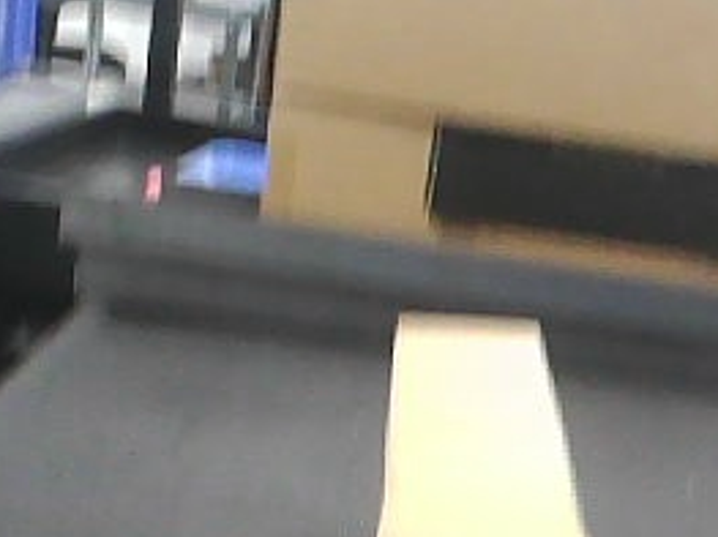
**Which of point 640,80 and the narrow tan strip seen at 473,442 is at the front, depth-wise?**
the narrow tan strip seen at 473,442

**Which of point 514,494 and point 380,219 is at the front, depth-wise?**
point 514,494

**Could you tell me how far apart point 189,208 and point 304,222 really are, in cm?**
approx. 8.1 centimetres

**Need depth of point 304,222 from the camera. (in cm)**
approx. 94.3 centimetres

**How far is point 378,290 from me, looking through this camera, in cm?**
approx. 93.6 centimetres

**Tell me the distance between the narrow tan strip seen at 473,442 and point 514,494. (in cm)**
approx. 3.4 centimetres

